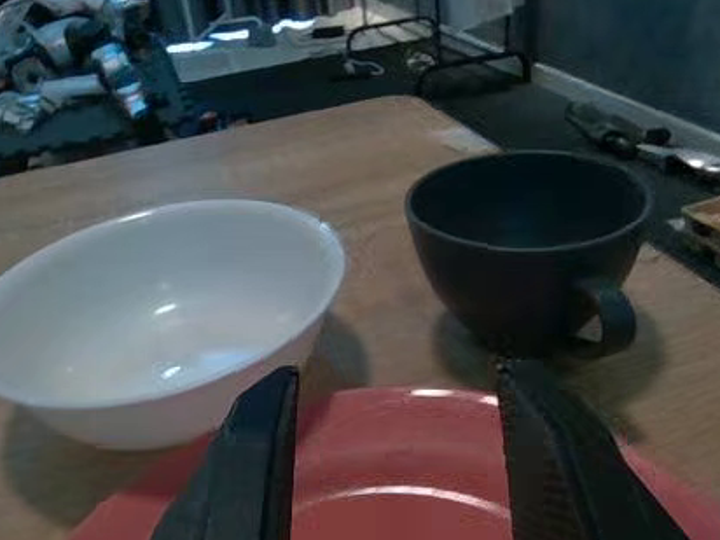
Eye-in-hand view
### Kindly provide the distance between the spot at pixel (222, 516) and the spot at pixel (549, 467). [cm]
about 3.9 centimetres

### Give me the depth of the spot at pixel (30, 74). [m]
about 1.621 metres

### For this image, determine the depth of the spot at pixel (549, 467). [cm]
about 8.5 centimetres

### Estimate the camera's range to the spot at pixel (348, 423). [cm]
about 25.8 centimetres

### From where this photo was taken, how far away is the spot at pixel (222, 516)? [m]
about 0.072 metres

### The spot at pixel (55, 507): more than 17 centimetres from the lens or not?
yes

